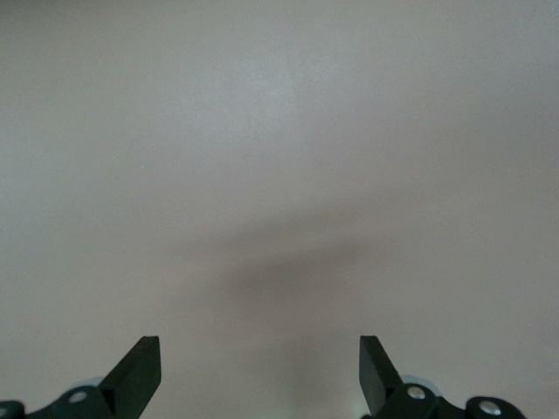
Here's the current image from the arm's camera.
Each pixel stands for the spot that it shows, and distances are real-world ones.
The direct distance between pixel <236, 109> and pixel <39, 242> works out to 0.413 metres.
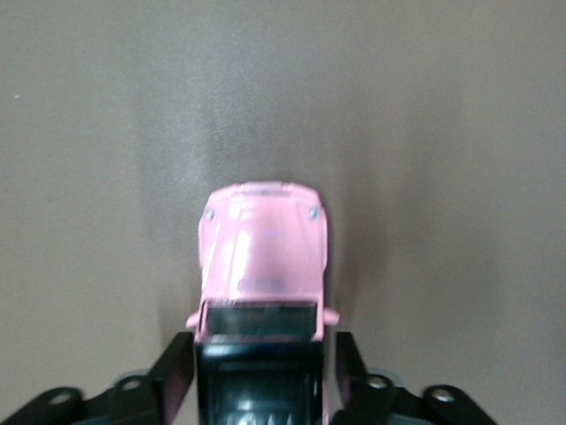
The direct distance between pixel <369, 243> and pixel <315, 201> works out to 0.035 metres.
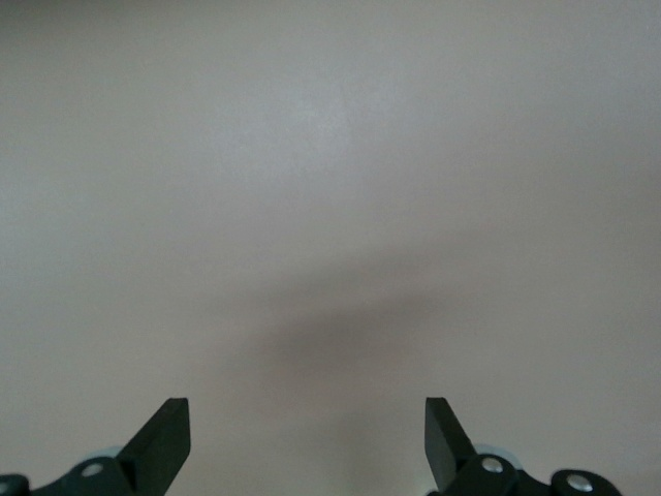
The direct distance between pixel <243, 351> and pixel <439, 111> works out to 0.447 metres.
